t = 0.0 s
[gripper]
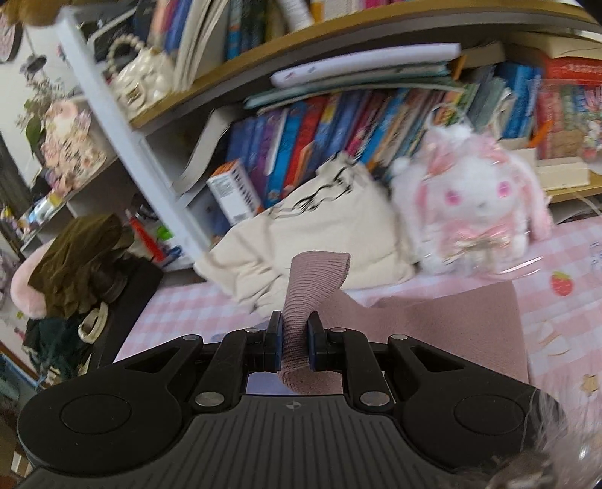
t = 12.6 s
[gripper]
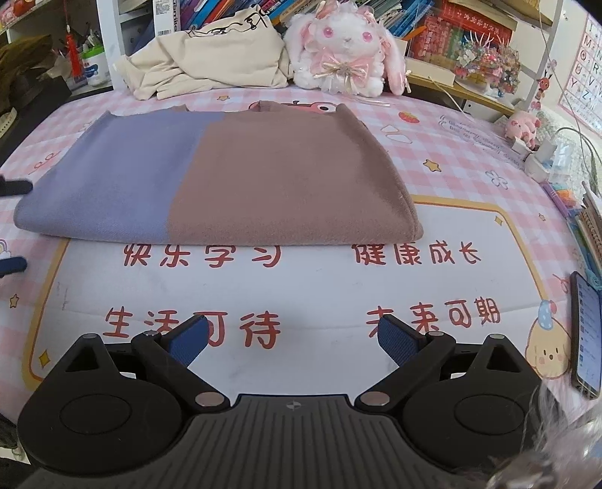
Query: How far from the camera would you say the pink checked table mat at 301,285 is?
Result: 208 millimeters
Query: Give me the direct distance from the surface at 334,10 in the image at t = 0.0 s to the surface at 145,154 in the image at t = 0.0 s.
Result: 358 millimeters
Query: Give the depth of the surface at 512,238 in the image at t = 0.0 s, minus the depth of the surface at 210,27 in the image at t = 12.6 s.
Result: -134 millimeters
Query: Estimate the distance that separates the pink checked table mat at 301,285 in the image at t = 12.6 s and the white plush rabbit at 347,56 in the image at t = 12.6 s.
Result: 382 millimeters
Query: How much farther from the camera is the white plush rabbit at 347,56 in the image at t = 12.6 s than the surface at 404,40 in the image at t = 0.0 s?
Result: 70 millimeters
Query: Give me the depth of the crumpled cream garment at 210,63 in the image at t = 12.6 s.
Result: 400 millimeters
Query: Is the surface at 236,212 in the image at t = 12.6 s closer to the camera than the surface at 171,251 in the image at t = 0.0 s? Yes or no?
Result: yes
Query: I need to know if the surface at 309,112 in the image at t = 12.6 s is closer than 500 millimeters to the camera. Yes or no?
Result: yes
